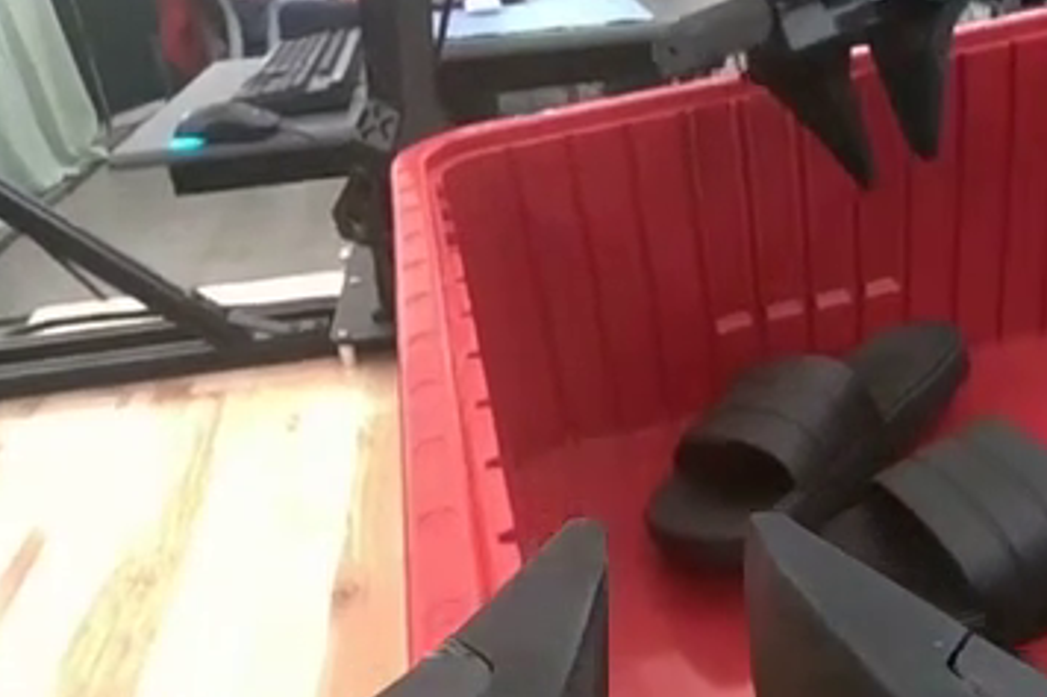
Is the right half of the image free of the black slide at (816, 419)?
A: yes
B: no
B
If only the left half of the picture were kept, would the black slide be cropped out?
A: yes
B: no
A
